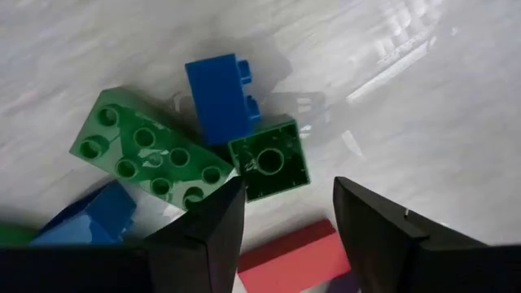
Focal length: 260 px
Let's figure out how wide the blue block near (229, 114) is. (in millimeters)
Approximately 20 millimeters.

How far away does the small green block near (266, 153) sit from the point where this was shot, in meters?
About 0.12 meters from the camera.

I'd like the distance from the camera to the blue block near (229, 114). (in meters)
Estimated at 0.11 meters.

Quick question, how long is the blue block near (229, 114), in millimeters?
Around 33 millimeters long.

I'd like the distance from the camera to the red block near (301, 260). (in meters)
It's roughly 0.15 meters from the lens.

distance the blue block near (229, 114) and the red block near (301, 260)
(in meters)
They're about 0.10 meters apart.

